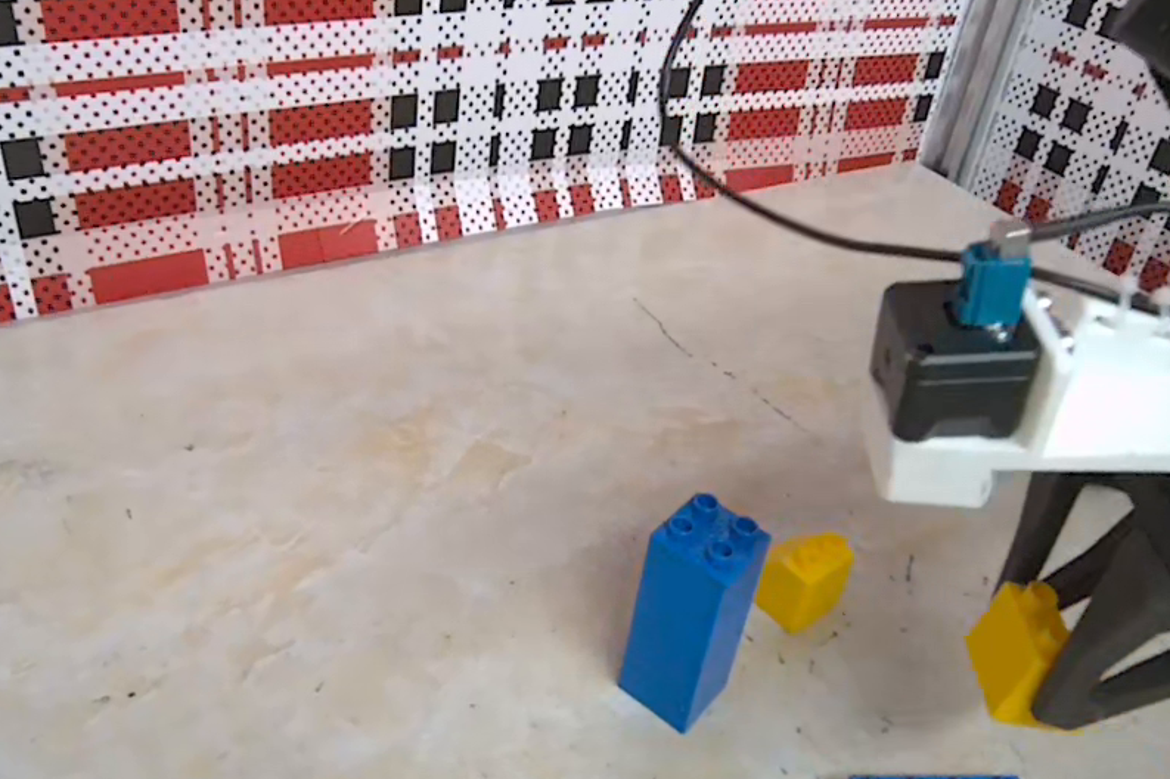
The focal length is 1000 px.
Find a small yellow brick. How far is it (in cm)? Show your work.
Position in the image: (807, 573)
Edge pixels: (772, 617), (842, 537)
Apparent span = √((842 - 772)² + (617 - 537)²) = 106 px
Physical span ≈ 4.3 cm
Distance = focal length · physical span / apparent span = 1000 · 4.3 / 106 = 40.6 cm
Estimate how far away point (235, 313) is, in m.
0.563
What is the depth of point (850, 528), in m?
0.477
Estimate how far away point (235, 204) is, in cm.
61.3
